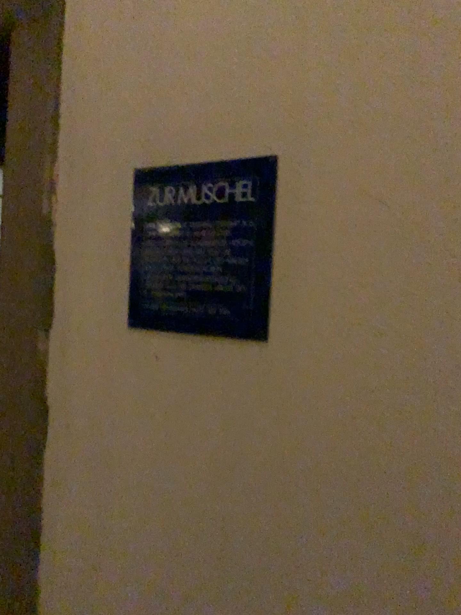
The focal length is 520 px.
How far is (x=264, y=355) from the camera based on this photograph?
779 mm

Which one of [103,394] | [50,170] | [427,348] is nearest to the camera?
[427,348]

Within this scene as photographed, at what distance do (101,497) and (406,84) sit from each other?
2.75 ft

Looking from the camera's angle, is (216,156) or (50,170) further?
(50,170)

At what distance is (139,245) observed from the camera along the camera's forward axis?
905 mm

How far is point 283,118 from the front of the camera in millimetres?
769

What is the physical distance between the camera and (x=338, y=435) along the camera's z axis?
72 centimetres

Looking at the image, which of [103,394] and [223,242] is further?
[103,394]

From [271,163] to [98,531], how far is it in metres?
0.72

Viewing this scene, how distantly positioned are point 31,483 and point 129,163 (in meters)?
0.69

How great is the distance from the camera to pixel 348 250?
0.72 metres

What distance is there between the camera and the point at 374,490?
69 centimetres

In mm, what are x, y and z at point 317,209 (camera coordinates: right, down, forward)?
(125, -131, 741)

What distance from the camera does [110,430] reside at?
94 cm

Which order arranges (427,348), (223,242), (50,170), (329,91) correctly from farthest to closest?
(50,170)
(223,242)
(329,91)
(427,348)

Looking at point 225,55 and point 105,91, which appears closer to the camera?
point 225,55

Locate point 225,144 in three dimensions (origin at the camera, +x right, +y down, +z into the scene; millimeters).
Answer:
(-6, -247, 817)

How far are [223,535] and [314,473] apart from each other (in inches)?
7.8

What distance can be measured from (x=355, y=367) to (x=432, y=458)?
0.48 feet

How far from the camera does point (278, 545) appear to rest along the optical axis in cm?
76

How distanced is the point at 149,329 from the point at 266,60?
0.47 metres

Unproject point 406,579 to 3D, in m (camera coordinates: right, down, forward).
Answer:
(0.23, 0.36, 0.67)

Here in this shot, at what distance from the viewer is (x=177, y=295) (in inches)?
33.8
